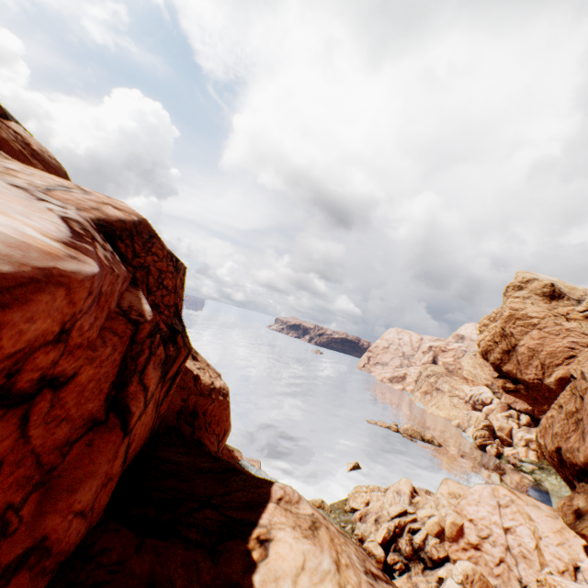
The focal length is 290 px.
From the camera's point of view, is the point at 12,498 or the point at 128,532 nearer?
the point at 12,498

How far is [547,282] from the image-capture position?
59.1m

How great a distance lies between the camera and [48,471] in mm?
5422

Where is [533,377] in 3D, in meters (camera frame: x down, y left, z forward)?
(13.41, -38.59, 47.41)

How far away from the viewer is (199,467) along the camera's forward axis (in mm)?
10695

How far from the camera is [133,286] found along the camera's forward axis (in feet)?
29.0

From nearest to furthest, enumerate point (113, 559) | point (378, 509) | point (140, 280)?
1. point (113, 559)
2. point (140, 280)
3. point (378, 509)

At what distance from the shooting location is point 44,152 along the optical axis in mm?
20266

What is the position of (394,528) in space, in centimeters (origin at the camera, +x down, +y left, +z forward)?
(2292, -982, 2870)

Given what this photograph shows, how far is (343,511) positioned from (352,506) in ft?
4.83

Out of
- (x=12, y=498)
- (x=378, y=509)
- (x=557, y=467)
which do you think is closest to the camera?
(x=12, y=498)

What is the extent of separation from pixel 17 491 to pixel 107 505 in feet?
10.1

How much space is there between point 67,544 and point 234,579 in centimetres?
350

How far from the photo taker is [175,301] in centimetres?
1118

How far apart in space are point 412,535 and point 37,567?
34.2 meters

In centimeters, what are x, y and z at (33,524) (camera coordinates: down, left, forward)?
(388, 440, 496)

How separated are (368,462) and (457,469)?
69.3 ft

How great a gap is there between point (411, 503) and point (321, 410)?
133 ft

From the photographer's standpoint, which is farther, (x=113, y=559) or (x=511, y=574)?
(x=511, y=574)

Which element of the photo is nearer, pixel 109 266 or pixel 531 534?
pixel 109 266

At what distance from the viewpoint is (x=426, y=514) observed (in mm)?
29969

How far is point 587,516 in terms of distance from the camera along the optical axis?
1877 cm

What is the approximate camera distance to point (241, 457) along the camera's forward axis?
4075cm
